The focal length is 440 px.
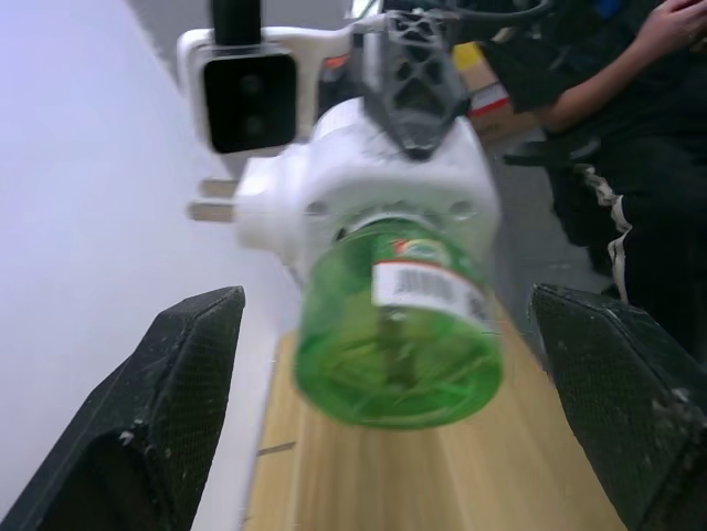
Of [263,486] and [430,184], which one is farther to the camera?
[263,486]

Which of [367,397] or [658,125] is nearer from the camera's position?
[367,397]

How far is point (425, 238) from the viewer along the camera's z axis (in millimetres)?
93

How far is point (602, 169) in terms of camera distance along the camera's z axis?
0.931 metres

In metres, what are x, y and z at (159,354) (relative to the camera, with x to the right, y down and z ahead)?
(-0.030, 0.014, 0.068)

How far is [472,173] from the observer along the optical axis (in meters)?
0.115

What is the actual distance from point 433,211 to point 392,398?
50mm

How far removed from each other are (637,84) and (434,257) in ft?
3.621

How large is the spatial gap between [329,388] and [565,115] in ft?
3.393

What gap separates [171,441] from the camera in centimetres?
6.3

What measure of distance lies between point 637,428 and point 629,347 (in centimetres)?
1.2

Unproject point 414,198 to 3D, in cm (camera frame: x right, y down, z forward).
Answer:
(1.6, -1.7, 11.1)

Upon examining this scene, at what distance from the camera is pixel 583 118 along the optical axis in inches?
37.18

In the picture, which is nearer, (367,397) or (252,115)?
(367,397)

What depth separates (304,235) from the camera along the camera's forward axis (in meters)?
0.118

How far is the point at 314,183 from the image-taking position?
0.112 metres

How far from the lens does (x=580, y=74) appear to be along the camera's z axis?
935 mm
